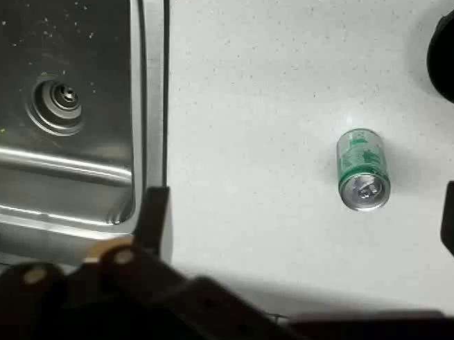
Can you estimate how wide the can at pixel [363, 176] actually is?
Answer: ~2.1 inches.
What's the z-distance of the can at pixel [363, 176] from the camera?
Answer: ~22.0 inches.
